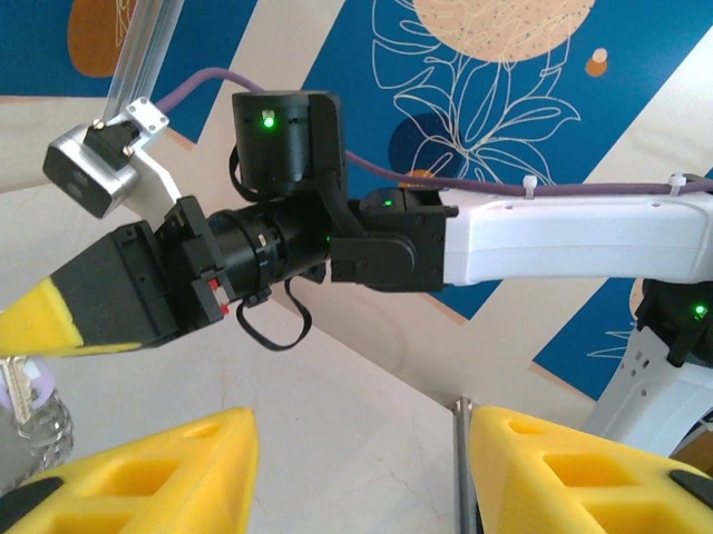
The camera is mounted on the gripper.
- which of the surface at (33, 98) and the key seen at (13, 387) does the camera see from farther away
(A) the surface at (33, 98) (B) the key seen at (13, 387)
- A
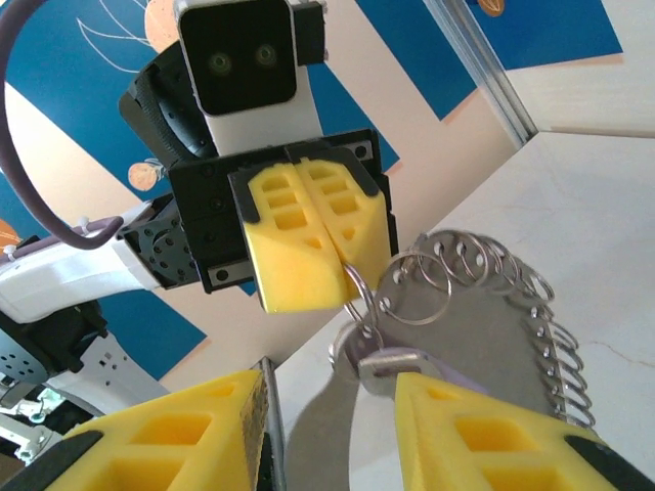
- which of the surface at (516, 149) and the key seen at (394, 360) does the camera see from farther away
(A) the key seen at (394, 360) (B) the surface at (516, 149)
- B
